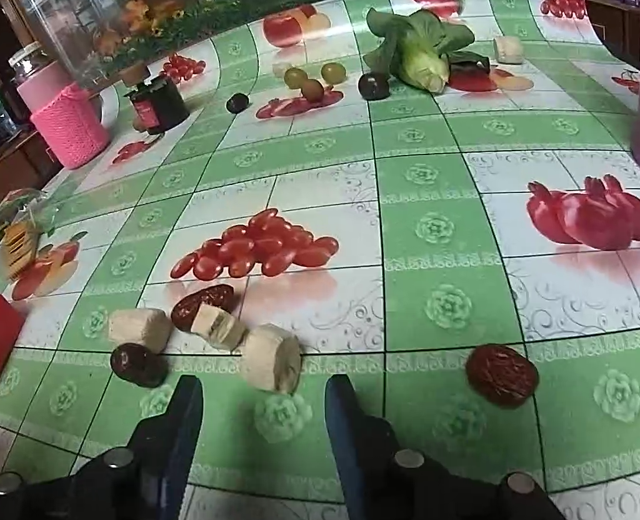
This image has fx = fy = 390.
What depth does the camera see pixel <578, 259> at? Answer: 15.6 cm.
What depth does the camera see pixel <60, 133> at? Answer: 39.0 cm.
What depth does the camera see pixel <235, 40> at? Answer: 47.0 cm.
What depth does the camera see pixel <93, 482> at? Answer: 5.9 cm.
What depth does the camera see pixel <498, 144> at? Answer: 23.4 cm.
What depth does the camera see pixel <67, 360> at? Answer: 18.3 cm.
